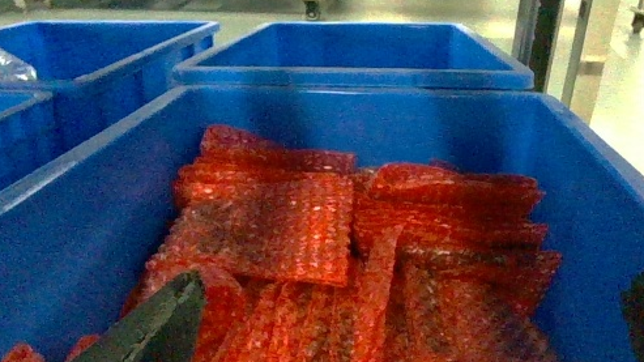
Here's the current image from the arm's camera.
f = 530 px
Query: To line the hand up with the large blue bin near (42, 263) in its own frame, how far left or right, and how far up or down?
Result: left 7.3 inches, then down 4.6 inches
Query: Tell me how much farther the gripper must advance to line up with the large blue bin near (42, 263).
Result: 5.5 inches
